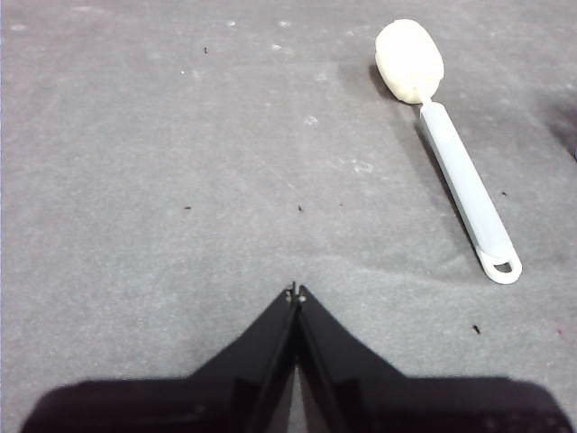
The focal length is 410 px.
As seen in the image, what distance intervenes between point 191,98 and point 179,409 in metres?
0.346

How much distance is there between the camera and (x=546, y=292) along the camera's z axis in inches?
8.97

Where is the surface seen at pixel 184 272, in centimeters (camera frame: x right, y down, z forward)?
(-6.1, 3.1, 22.6)

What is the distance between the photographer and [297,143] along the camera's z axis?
12.69 inches

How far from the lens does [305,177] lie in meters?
0.292

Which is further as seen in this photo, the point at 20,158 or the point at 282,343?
the point at 20,158

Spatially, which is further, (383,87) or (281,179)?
(383,87)

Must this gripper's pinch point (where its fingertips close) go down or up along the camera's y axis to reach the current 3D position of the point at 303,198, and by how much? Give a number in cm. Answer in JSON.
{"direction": "up", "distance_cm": 3.9}

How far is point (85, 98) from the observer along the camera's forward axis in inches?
13.93

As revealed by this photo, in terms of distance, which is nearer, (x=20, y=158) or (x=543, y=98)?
(x=20, y=158)

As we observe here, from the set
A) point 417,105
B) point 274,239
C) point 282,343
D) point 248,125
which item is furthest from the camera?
point 417,105

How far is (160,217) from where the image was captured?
0.255 meters

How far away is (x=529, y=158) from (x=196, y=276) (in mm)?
269

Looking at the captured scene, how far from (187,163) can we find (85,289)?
0.117 m

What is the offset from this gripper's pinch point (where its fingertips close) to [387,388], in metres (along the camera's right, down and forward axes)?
(0.012, -0.004, -0.077)

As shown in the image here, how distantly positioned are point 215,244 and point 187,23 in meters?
0.363

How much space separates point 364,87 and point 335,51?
85mm

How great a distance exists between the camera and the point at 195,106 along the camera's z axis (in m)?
0.355

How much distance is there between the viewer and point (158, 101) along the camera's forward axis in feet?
1.174

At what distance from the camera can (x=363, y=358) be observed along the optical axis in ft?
0.281

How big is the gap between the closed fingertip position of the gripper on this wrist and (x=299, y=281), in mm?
92

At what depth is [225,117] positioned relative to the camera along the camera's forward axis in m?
0.344

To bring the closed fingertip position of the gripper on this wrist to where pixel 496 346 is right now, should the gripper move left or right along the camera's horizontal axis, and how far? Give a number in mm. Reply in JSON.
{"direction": "right", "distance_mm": 99}

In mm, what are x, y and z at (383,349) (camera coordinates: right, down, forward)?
(42, 64, 198)

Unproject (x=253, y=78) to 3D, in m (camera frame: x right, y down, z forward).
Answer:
(-0.041, -0.136, 0.399)

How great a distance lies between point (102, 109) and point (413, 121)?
10.37 inches

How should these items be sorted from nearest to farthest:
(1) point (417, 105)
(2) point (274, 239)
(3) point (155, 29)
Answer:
(2) point (274, 239), (1) point (417, 105), (3) point (155, 29)
